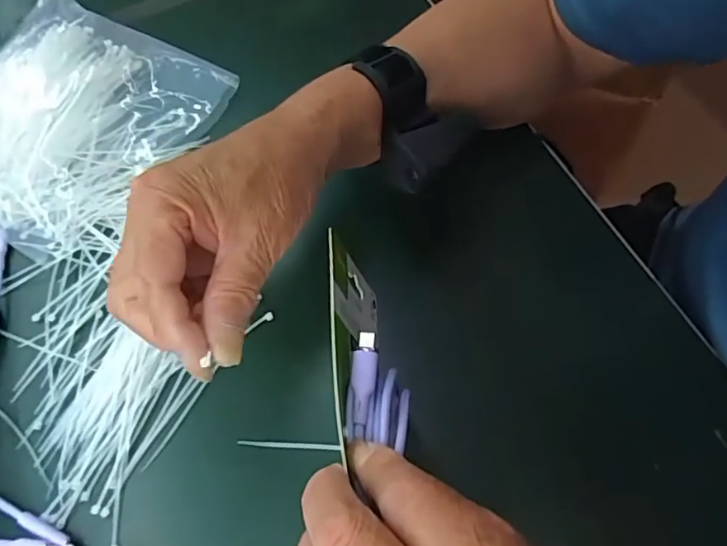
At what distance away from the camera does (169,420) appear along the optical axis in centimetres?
33.4

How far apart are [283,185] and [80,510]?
8.77 inches

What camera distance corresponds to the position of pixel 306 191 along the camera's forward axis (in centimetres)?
27.7

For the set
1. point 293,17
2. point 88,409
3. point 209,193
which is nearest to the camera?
point 209,193

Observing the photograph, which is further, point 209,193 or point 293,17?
point 293,17

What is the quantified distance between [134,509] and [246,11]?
15.88 inches

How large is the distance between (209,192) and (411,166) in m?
0.114

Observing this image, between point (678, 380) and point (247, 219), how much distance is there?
0.973 ft

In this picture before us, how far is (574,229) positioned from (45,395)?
364 millimetres

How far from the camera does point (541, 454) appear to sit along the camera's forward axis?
14.74 inches

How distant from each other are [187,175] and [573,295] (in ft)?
0.913

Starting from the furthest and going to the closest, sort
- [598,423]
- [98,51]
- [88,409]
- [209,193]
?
1. [98,51]
2. [598,423]
3. [88,409]
4. [209,193]

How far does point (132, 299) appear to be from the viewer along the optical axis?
0.257 meters

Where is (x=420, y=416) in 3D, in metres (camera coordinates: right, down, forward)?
(0.038, 0.095, 0.390)

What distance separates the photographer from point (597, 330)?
393 millimetres

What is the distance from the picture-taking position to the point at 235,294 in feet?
0.833

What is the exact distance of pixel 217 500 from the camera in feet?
1.053

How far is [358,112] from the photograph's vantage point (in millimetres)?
296

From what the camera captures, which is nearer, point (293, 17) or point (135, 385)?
point (135, 385)

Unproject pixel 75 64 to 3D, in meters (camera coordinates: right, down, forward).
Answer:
(-0.235, -0.170, 0.428)

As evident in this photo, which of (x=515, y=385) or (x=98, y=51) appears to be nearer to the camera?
(x=515, y=385)

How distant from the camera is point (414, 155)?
0.301 meters

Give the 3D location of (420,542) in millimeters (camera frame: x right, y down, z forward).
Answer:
(18, 86, 188)
